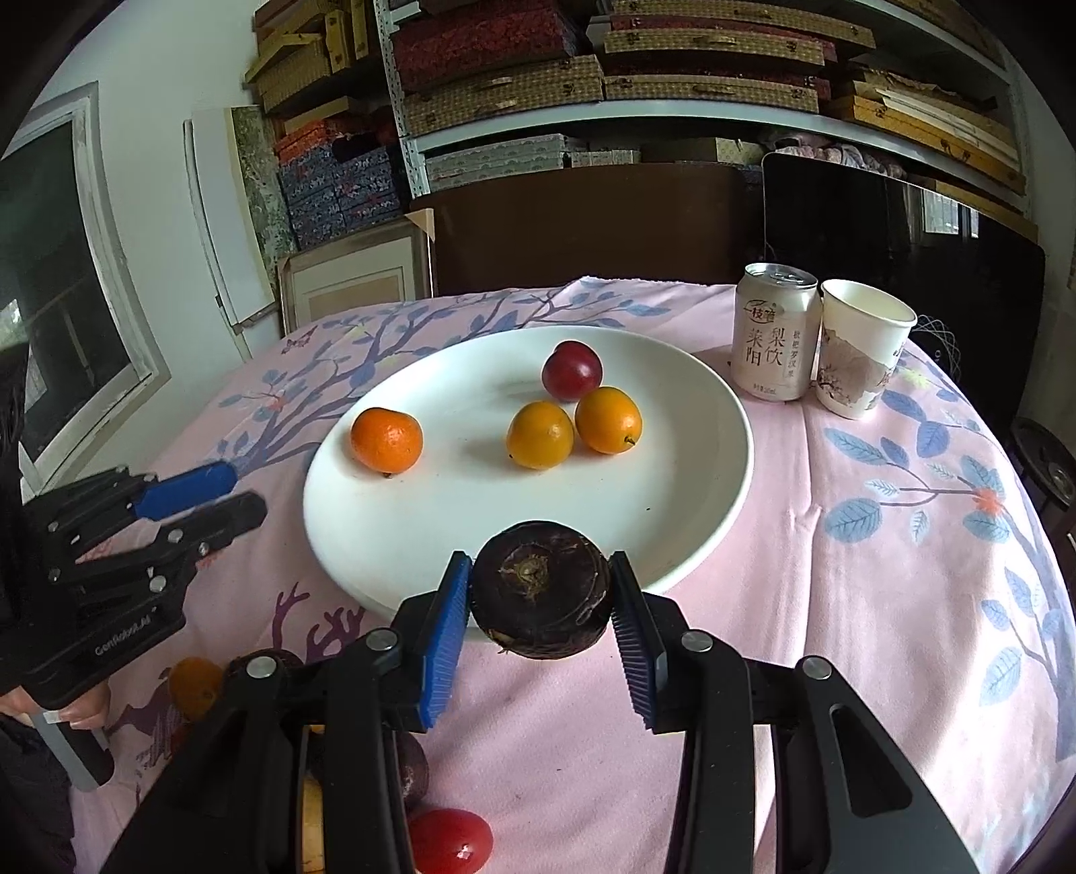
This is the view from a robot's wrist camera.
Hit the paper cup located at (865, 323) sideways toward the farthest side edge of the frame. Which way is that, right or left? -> left
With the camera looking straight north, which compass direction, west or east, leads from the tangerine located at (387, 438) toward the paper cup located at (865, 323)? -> east
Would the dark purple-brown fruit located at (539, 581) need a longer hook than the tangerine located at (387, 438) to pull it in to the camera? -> no
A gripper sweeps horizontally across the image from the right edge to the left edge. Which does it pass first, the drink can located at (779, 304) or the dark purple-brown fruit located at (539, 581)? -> the drink can
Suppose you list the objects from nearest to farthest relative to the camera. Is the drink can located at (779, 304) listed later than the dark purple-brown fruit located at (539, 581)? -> yes
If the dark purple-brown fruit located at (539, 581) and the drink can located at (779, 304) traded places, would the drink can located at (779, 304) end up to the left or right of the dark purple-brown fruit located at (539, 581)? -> left
